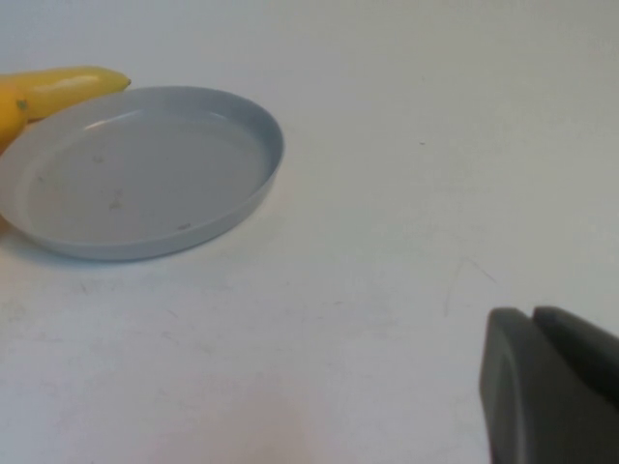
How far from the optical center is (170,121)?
0.431 m

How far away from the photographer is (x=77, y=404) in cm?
26.1

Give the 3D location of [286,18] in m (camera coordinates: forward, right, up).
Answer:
(0.593, -0.021, 0.227)

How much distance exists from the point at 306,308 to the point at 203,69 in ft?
0.965

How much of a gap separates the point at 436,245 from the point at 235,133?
16.9cm

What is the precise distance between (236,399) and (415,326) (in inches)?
3.70

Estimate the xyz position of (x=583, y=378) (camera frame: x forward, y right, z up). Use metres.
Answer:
(0.088, 0.041, -0.020)

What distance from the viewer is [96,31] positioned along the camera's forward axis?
0.575m

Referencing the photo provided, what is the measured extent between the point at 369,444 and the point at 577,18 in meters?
0.513

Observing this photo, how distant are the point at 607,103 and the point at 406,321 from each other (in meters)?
0.281

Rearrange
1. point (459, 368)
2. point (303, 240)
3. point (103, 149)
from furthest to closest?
1. point (103, 149)
2. point (303, 240)
3. point (459, 368)

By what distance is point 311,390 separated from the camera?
0.865 ft

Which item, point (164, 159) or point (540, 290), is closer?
point (540, 290)

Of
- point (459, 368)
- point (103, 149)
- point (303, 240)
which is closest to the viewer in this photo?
point (459, 368)

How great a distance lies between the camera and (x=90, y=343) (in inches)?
11.26

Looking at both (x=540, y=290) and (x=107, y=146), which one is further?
(x=107, y=146)

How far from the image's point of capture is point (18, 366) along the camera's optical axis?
0.276 m

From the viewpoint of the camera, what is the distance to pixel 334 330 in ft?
0.948

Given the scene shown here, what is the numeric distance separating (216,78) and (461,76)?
0.205 m

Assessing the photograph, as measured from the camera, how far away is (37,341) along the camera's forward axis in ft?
0.943

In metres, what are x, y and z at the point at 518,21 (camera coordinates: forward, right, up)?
(0.577, 0.206, 0.217)

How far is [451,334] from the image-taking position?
28.6 cm
